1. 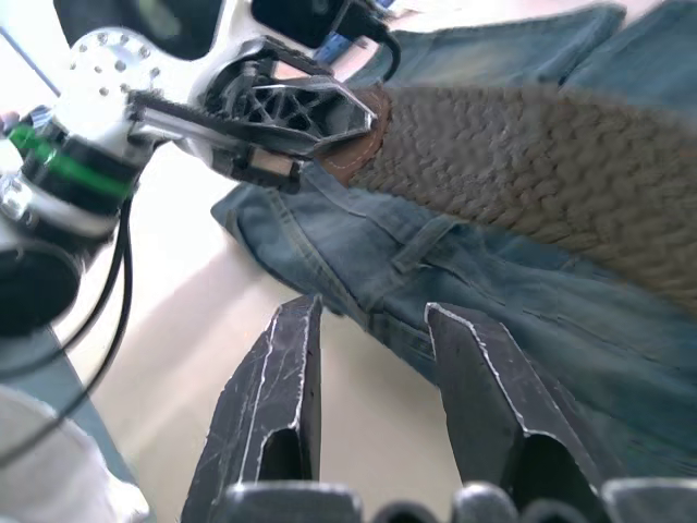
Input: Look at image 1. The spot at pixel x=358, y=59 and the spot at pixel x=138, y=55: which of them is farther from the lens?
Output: the spot at pixel x=358, y=59
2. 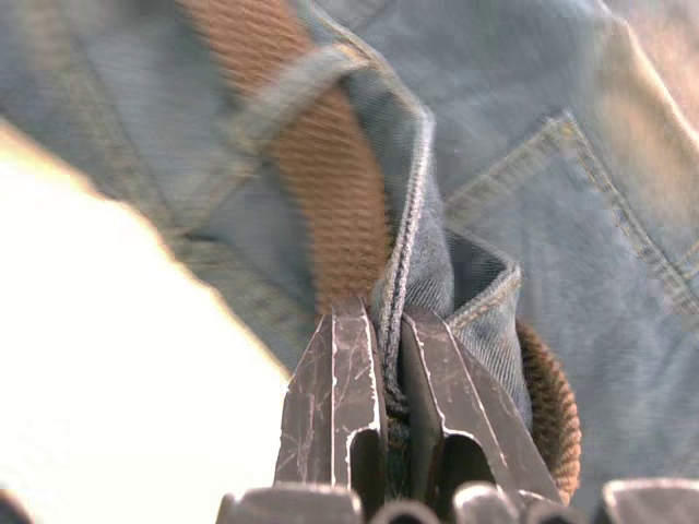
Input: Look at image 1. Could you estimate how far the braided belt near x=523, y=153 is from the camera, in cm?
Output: 12.7 centimeters
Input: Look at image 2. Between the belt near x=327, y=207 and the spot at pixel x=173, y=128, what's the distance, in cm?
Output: 4.9 centimeters
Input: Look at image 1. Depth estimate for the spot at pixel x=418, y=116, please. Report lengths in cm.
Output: 15.1 centimeters
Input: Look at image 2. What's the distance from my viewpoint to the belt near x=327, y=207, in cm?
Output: 10.7 centimeters
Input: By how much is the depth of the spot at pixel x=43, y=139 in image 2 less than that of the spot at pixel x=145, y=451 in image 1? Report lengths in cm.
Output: 13.4 centimeters
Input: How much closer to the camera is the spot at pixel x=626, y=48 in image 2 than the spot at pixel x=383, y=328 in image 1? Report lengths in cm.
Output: 9.4 centimeters
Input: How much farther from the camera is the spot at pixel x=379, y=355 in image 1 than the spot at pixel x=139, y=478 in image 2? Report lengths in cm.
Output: 9.8 centimeters
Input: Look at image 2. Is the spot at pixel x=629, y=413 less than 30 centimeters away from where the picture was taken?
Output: yes
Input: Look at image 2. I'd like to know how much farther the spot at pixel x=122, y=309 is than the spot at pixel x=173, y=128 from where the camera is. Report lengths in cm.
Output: 3.9 centimeters
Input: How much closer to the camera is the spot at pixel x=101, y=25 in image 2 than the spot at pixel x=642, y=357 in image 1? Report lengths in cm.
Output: 6.6 centimeters
